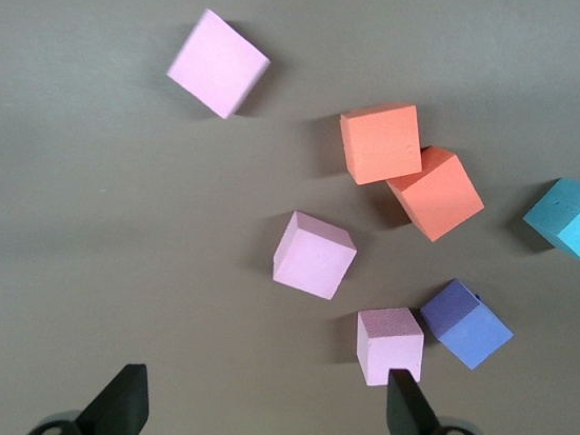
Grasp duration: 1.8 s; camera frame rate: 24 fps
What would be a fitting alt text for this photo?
Colourful blocks scattered on a grey surface, with dark gripper fingers at the bottom edge.

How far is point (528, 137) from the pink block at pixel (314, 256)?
10.3 inches

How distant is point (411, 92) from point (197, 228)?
10.4 inches

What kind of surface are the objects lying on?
They are lying on a plain, smooth grey surface.

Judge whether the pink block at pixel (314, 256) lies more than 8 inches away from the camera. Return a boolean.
True

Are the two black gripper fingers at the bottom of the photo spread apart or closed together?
The gripper fingers are spread apart.

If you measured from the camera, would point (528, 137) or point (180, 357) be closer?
Point (528, 137)

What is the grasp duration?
The grasp duration is 1.8 s.

